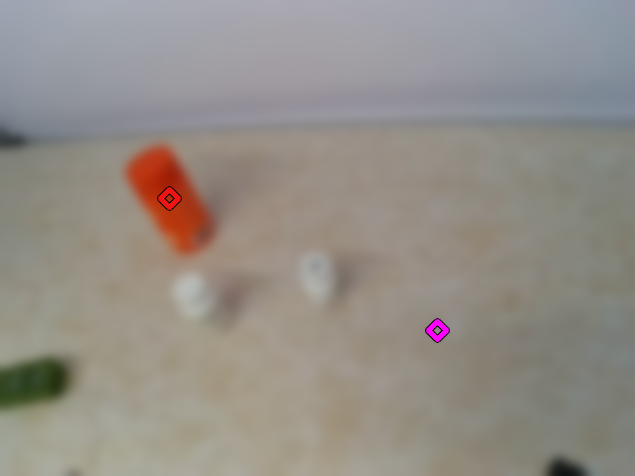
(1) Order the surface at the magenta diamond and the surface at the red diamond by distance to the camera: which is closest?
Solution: The surface at the magenta diamond
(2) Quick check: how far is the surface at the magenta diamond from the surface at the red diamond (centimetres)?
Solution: 27.7 cm
